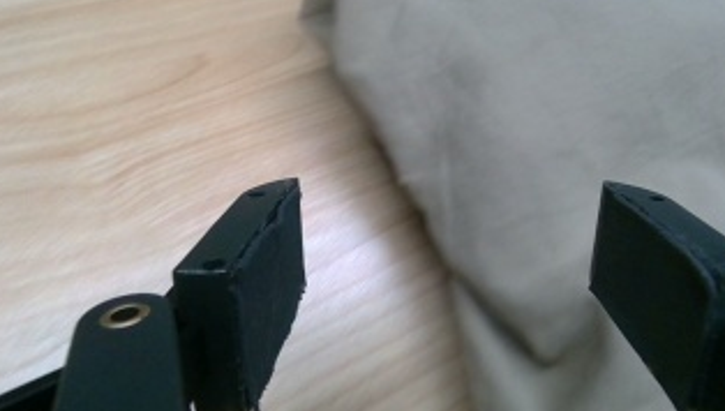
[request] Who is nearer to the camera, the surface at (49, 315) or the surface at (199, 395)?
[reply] The surface at (199, 395), I think.
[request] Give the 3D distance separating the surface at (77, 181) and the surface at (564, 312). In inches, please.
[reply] My estimate is 6.1 inches.
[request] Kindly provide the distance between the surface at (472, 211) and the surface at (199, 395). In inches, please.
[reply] ~3.9 inches
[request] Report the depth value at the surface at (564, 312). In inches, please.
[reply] The depth is 4.8 inches.
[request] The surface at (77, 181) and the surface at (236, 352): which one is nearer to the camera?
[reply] Looks like the surface at (236, 352).
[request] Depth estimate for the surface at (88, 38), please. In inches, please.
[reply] Looks like 8.1 inches.
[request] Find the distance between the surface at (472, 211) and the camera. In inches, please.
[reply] About 6.0 inches from the camera.
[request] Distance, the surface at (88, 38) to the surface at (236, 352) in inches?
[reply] It comes to 7.2 inches.
